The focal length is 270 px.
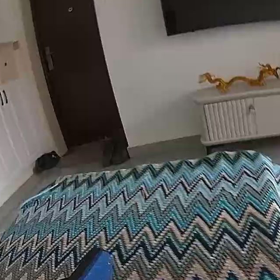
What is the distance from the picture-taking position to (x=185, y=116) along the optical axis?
187.4 cm

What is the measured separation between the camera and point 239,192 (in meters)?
0.437

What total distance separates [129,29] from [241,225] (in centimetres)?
170.1

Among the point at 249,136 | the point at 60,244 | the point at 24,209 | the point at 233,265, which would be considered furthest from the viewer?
the point at 249,136

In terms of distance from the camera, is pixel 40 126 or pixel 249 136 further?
pixel 40 126

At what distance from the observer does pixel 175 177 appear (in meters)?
0.565

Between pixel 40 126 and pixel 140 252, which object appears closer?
pixel 140 252

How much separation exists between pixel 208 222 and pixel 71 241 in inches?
10.05

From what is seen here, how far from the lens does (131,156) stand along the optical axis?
203.2cm

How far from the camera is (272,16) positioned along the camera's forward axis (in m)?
1.444

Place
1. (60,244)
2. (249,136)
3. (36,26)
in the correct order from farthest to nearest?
(36,26) > (249,136) > (60,244)

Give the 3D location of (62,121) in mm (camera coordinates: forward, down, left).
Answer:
(2930, -214, 870)

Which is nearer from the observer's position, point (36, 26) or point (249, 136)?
point (249, 136)

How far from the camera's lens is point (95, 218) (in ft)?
1.680

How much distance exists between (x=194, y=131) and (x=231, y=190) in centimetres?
146.8

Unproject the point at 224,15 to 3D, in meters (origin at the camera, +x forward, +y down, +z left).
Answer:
(1.528, -0.808, -0.480)

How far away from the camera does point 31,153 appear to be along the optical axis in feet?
8.578

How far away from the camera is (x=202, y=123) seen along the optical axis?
1.570 meters

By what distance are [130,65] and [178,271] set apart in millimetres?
1703

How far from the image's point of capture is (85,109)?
2782 mm

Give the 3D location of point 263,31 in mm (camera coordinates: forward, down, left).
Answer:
(1524, -731, -747)

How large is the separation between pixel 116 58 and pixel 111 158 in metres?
0.754

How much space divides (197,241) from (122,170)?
0.343 metres
